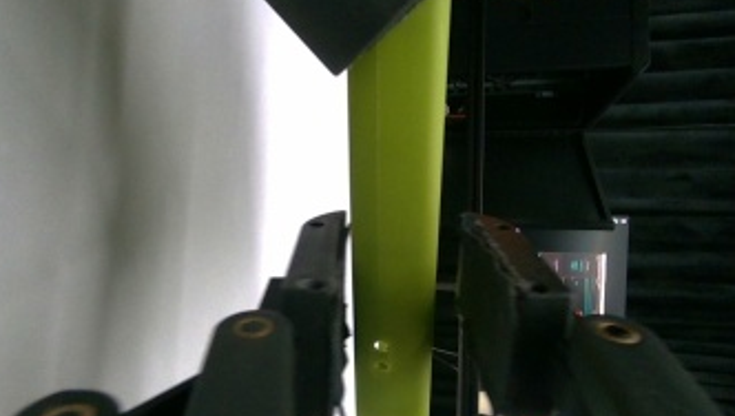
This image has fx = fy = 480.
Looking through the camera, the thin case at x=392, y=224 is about 0.094 m away.
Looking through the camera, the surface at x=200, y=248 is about 0.161 m away.
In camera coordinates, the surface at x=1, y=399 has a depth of 0.092 m.
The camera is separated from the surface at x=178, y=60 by 0.148 m.
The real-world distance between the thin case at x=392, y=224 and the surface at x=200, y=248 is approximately 0.091 m.
